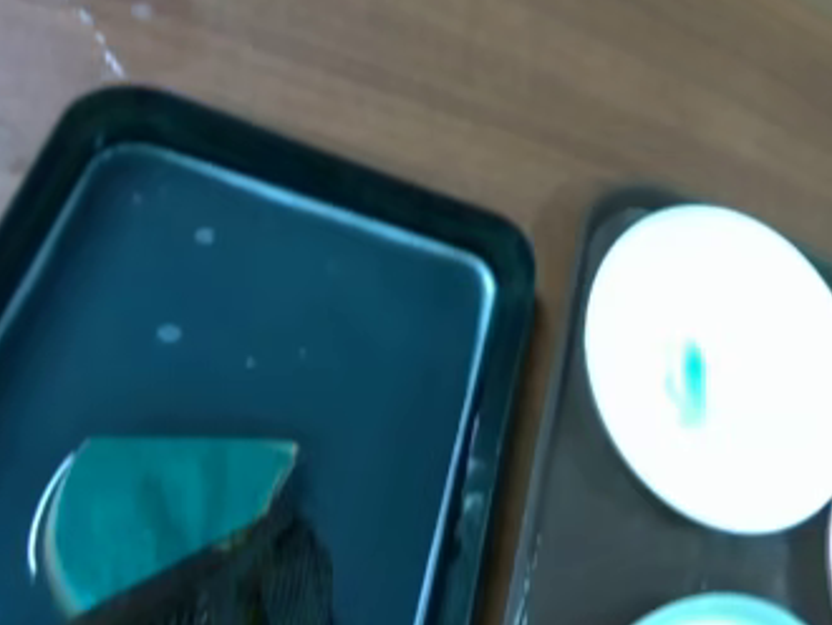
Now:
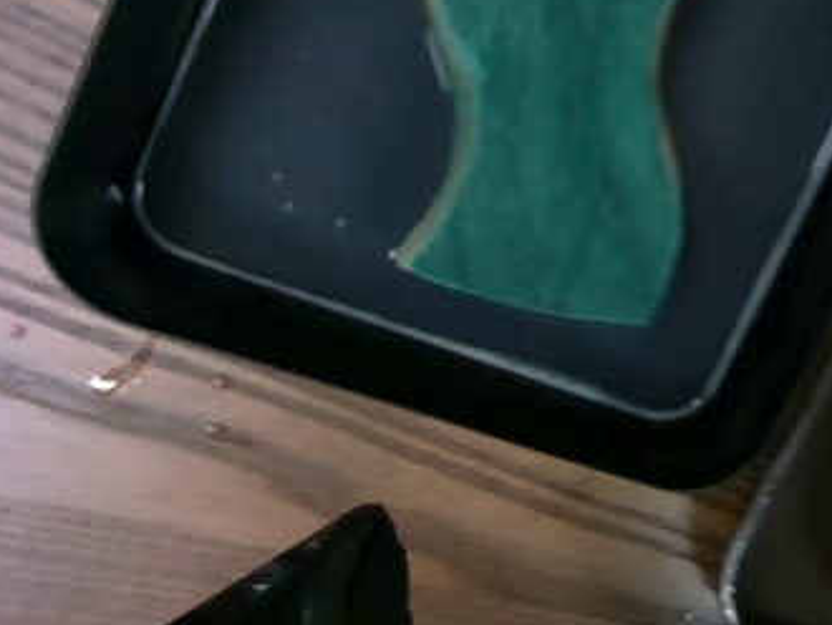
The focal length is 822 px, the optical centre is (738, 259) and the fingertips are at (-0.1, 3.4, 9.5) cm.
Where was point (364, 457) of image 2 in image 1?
out of view
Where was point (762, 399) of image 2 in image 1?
out of view
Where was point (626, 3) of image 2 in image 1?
[226, 526]
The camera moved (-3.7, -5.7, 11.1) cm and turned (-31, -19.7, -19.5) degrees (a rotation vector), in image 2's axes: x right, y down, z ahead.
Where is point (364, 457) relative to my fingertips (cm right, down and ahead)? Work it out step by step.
Same point in image 1: out of view, so can't triangulate
Estimated depth ≈ 24.9 cm
Right of the camera = (x − centre x) × depth / focal length = (364 − 738) × 24.9 / 822 = -11.3 cm
Down from the camera = (y − centre y) × depth / focal length = (457 − 259) × 24.9 / 822 = 6.0 cm
From the fingertips = (right, down, depth) − fingertips = (-11.3, 6.0, 24.9) − (-0.1, 3.4, 9.5) = (-11.2, 2.6, 15.4) cm
Would the fingertips close on that exact spot? no
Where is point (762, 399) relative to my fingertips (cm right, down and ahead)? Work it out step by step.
Same point in image 1: out of view, so can't triangulate
Estimated depth ≈ 27.0 cm
Right of the camera = (x − centre x) × depth / focal length = (762 − 738) × 27.0 / 822 = 0.8 cm
Down from the camera = (y − centre y) × depth / focal length = (399 − 259) × 27.0 / 822 = 4.6 cm
From the fingertips = (right, down, depth) − fingertips = (0.8, 4.6, 27.0) − (-0.1, 3.4, 9.5) = (0.9, 1.2, 17.5) cm
Would the fingertips close on that exact spot? no
